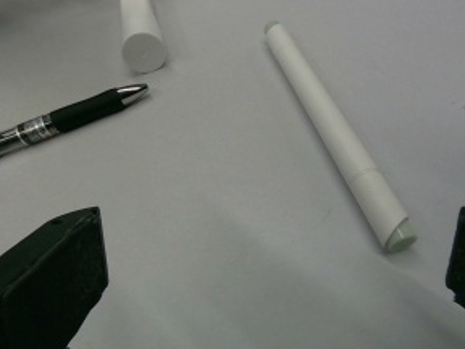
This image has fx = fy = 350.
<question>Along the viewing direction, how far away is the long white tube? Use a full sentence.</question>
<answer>Seen from the camera, the long white tube lies at a depth of 0.144m.</answer>
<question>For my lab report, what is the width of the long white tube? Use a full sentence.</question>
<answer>The breadth of the long white tube is about 0.012m.</answer>
